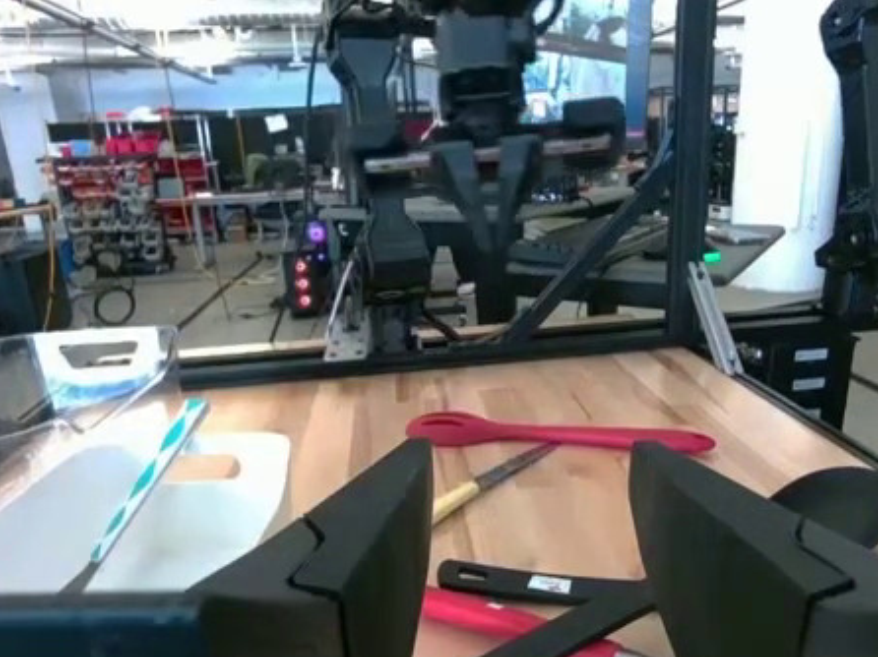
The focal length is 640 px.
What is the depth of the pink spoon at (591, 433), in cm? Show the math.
Physical size: about 20.8 cm
Edge pixels: (408, 427), (709, 437)
Size in pixels = sqrt((709 - 408)^2 + (437 - 427)^2) = 301 px
Depth = focal length * physical size / size in pixels = 640 * 20.8 / 301 = 44.2 cm
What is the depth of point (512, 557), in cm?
33.3
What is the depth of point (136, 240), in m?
3.816
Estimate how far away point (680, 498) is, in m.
0.084
